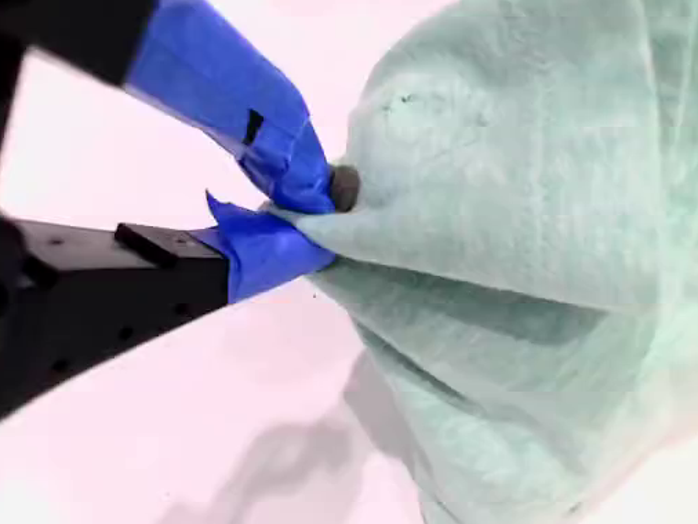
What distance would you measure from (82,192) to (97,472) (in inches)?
6.43

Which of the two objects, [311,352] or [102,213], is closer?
[311,352]

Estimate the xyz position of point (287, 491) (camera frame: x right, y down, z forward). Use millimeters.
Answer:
(-19, 79, 192)

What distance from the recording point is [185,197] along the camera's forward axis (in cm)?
28.5

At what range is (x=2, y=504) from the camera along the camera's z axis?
24.0cm

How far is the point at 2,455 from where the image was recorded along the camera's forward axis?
253 mm

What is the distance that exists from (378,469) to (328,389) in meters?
0.034

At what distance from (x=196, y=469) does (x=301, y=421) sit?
41 millimetres

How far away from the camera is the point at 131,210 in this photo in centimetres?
29.8

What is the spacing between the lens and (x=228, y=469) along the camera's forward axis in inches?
8.07

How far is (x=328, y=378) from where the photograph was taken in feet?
0.672

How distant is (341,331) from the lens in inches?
8.32

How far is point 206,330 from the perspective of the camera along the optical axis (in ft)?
0.786

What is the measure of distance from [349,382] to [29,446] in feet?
0.452

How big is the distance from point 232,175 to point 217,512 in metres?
0.155

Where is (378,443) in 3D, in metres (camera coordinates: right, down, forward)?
(0.009, 0.062, 0.186)

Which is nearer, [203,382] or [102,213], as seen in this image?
[203,382]

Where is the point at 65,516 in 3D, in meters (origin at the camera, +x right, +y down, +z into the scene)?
(-0.099, 0.098, 0.224)

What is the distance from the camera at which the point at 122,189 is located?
309mm

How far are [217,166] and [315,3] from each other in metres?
0.117
